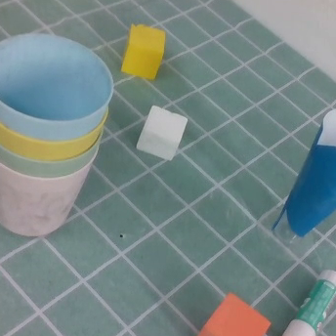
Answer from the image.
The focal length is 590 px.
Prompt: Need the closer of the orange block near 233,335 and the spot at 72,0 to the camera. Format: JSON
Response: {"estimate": "orange block near 233,335"}

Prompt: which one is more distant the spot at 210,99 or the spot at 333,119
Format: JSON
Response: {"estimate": "spot at 210,99"}

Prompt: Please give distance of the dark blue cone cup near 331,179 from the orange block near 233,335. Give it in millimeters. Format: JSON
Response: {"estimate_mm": 130}

